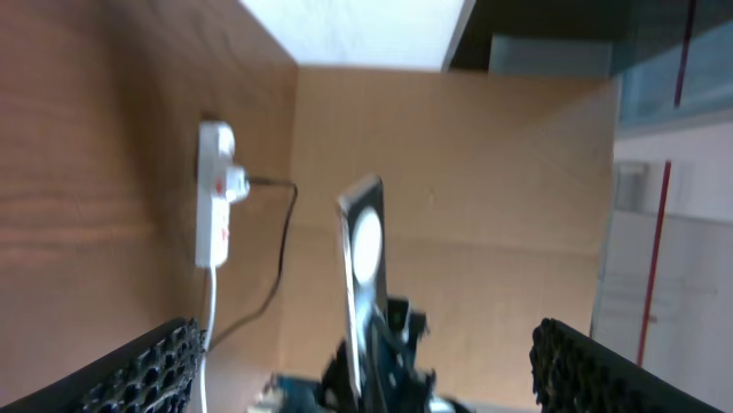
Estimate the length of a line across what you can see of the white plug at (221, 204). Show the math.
True span ≈ 21.0 cm
Edges: (220, 266), (224, 123)
Span in the image = √((224 − 220)² + (266 − 123)²) = 143 px
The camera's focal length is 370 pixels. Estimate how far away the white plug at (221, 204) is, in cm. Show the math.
Distance from the camera = focal length × true span ÷ span in the image = 370 × 21.0 ÷ 143 = 54.3 cm
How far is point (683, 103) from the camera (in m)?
2.356
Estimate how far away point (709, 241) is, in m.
2.328
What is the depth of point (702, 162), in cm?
227.9
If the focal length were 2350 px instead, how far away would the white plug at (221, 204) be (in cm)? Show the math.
Distance from the camera = focal length × true span ÷ span in the image = 2350 × 21.0 ÷ 143 = 345.1 cm
